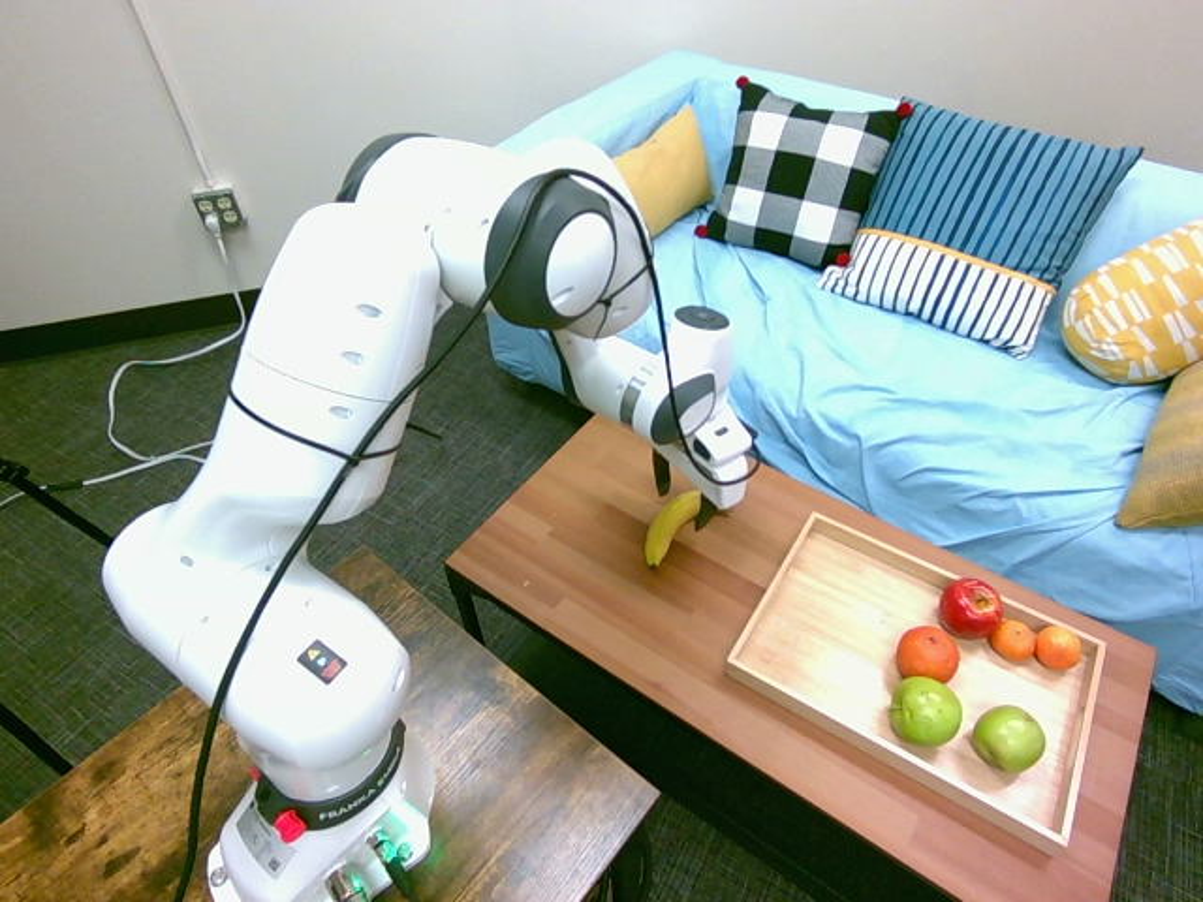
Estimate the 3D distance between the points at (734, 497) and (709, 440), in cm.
9.4
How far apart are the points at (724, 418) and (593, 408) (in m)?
0.184
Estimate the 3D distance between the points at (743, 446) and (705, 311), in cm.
18.2
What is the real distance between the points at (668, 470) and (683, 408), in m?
0.290
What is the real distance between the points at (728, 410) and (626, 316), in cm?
36.7
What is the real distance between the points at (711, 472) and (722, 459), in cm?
5.2
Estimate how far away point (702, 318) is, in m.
0.903
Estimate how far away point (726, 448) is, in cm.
96.7
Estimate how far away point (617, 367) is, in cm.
89.6
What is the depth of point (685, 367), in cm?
87.9
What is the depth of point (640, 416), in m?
0.879
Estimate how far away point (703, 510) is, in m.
1.083
